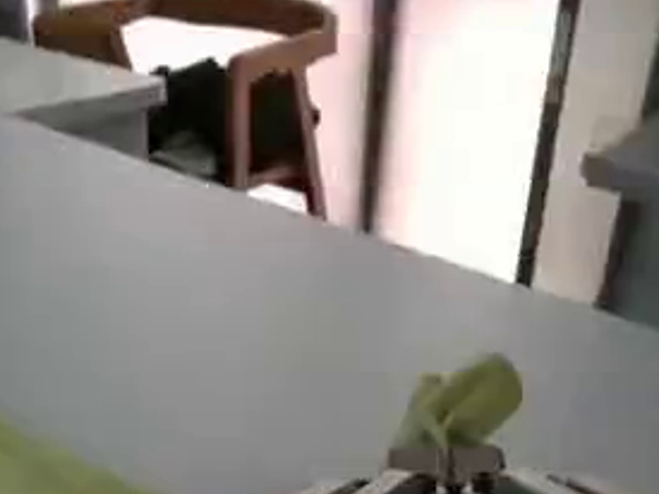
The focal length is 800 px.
- What depth does the camera see the spot at pixel (410, 154) at? (Unit: feet) No need to be exact. Use a full sentence.
- From where the picture was taken, the spot at pixel (410, 154) is about 6 ft away.
- Is the spot at pixel (485, 171) nearer to the camera than the spot at pixel (104, 284), or the other way round? Use a full sentence.
- In this photo, of the spot at pixel (104, 284) and the spot at pixel (485, 171), the one closer to the camera is the spot at pixel (104, 284).
- closest to cam between the spot at pixel (372, 260) and the wooden chair seen at (240, 118)? Use a full sentence.
- Of the spot at pixel (372, 260) and the wooden chair seen at (240, 118), nearest the camera position is the spot at pixel (372, 260).
